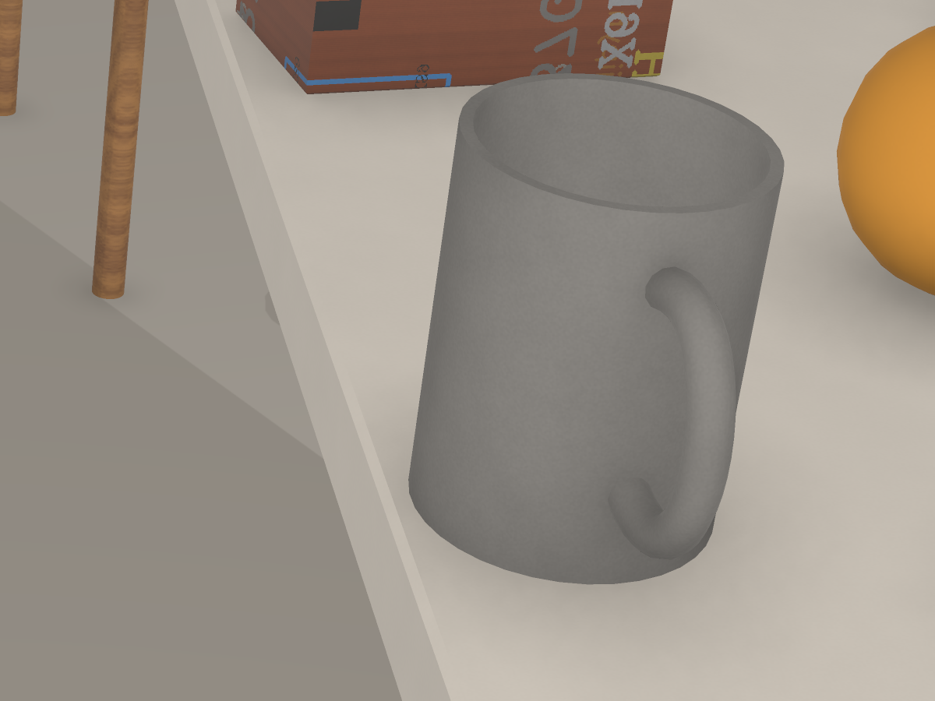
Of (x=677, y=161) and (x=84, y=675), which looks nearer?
(x=677, y=161)

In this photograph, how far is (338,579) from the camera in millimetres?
2197

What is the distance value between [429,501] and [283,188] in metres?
0.17

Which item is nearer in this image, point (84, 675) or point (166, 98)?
point (84, 675)

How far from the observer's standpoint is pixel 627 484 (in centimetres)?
63.3

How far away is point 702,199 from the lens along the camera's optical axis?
0.67 metres

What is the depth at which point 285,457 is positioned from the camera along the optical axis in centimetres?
234.4

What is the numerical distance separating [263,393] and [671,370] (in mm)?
1819

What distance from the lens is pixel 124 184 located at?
2.49 m

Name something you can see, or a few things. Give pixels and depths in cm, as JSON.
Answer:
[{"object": "mug", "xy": [590, 325], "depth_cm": 61.5}]

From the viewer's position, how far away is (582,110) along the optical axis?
2.182ft

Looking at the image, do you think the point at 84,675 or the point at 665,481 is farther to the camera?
the point at 84,675

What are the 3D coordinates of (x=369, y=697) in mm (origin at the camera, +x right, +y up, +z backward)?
(-69, -244, -2068)

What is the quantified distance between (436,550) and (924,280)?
19.0 centimetres

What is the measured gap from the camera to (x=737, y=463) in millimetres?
702

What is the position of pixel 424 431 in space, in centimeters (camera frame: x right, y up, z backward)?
(-1.0, -1.8, -65.7)

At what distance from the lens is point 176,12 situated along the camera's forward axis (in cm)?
313.1

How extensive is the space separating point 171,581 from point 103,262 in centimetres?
44.6
